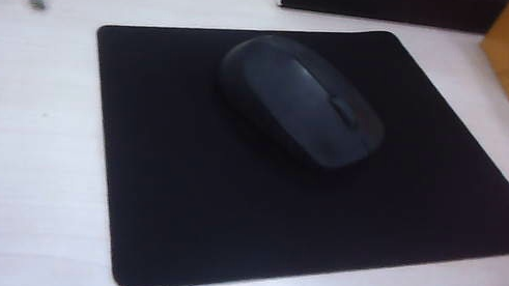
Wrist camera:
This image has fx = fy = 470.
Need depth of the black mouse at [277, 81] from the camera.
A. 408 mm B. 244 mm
B.
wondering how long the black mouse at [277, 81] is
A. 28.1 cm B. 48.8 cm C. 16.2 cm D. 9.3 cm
D.
